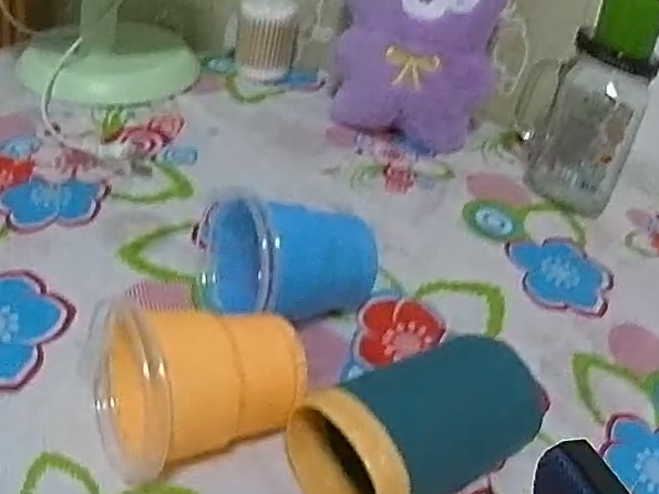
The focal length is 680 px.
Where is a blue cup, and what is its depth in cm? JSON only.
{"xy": [290, 260], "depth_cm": 33.0}
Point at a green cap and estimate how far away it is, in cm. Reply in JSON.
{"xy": [629, 21], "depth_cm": 42.9}
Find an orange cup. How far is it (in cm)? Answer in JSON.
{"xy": [186, 386], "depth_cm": 25.6}
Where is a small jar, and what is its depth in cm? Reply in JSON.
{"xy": [574, 151], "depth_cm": 49.0}
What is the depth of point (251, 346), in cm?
28.2
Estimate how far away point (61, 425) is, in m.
0.302
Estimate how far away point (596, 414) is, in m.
0.342
